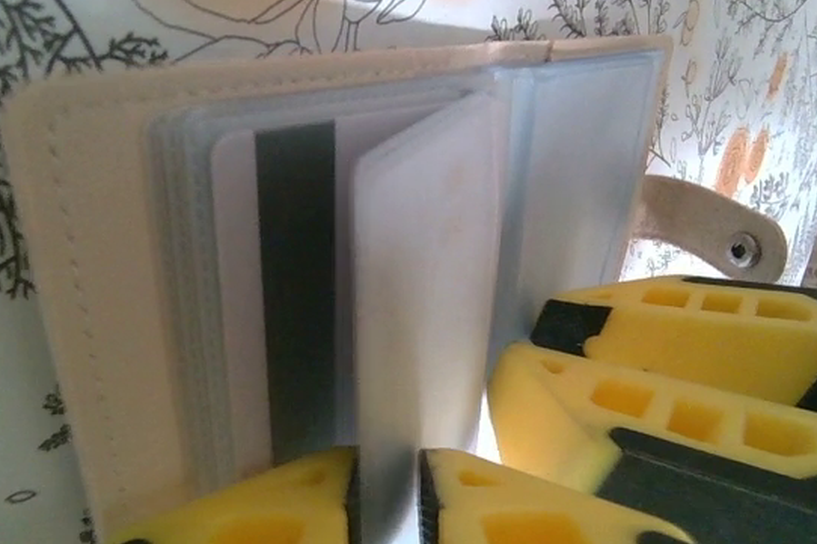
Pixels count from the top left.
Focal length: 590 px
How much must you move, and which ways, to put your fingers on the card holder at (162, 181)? 28 mm left; 50 mm up; 4 mm back.
